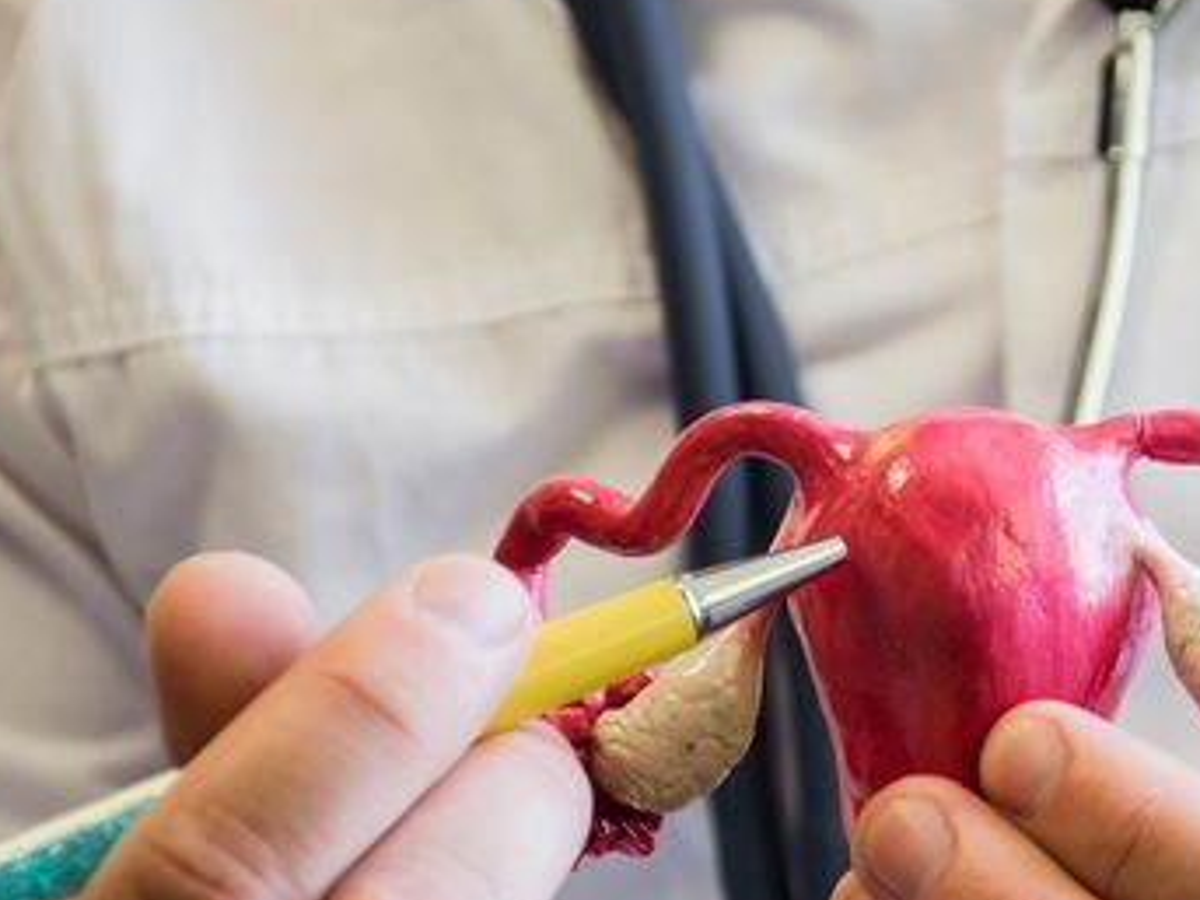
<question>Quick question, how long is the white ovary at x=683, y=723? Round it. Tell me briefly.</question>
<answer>1 inch end to end.</answer>
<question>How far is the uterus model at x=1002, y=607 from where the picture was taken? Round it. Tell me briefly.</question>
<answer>14 inches.</answer>
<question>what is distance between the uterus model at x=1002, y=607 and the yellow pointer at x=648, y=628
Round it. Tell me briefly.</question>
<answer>Estimated: 2 inches.</answer>
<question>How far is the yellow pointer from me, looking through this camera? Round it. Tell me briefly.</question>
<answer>That's 13 inches.</answer>
